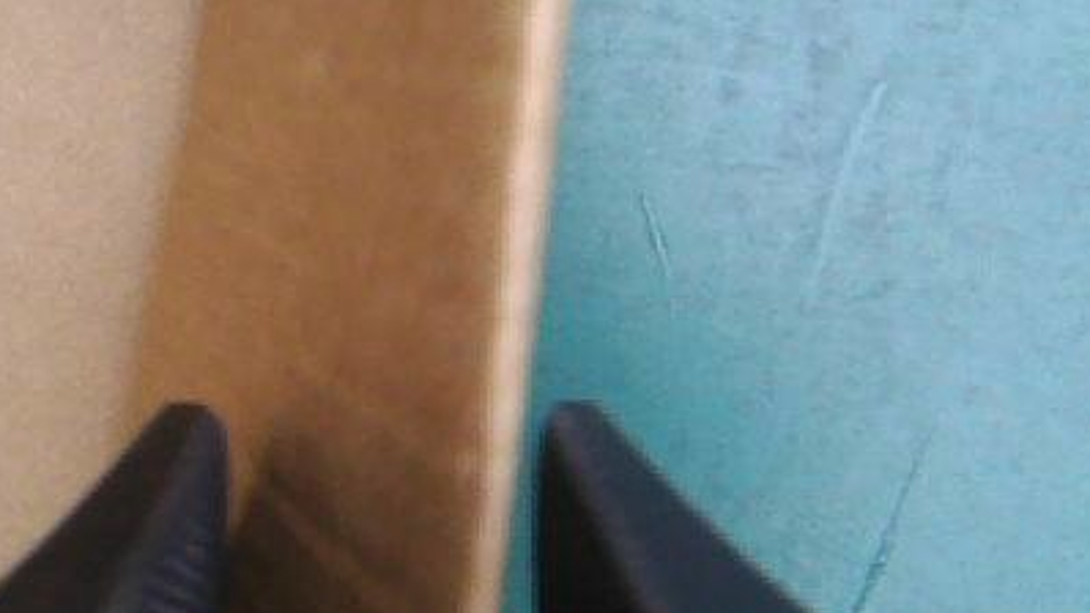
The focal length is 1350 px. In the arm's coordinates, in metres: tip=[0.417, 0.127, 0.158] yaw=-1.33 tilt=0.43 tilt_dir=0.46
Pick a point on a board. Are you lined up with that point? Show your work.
Board: at (938, 102)
Spot straight below the gripper: (415, 398)
Offset right in the picture ≈ 0.071 m
Offset up in the picture ≈ 0.043 m
Picture right, in the arm's axes = (cos(yaw), sin(yaw)) = (cos(-1.33), sin(-1.33)) = (0.238, -0.971)
Picture up, in the arm's axes = (-sin(yaw), cos(yaw)) = (0.971, 0.238)
Move = offset right · picture right + offset up · picture up = 0.071 · (0.238, -0.971) + 0.043 · (0.971, 0.238) = (0.059, -0.059) m
Goal = tip + move = (0.417, 0.127) + (0.059, -0.059) = (0.476, 0.068) m
Length of the move = √(0.059² + (-0.059)²) = 0.083 m
Lined up (within 0.02 m)? 0.083 ≥ 0.02, so no
